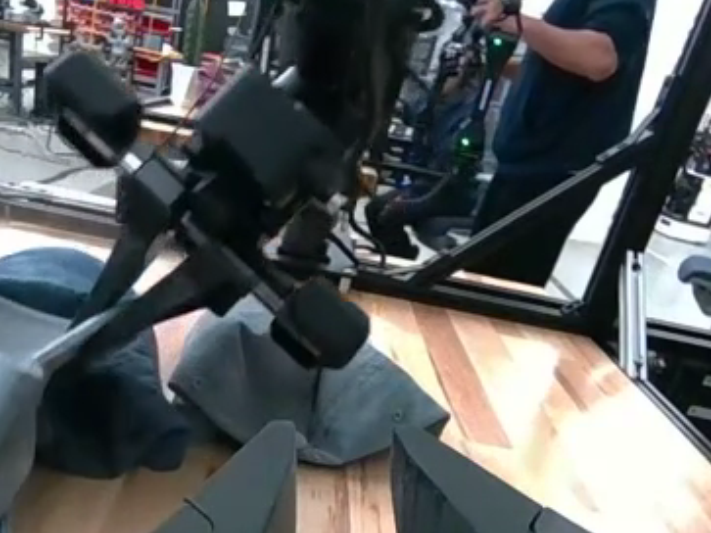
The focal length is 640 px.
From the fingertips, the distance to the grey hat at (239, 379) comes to 0.294 meters.
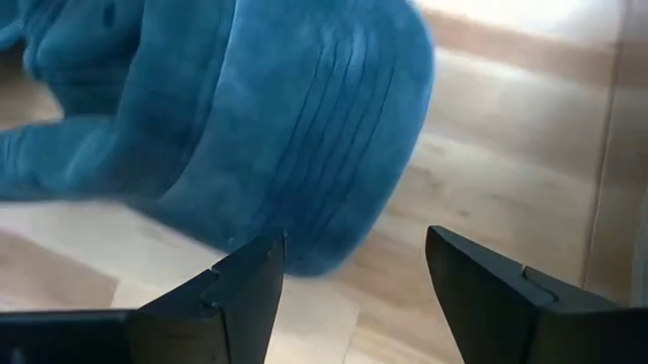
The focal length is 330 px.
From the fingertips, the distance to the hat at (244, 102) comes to 0.062 meters.
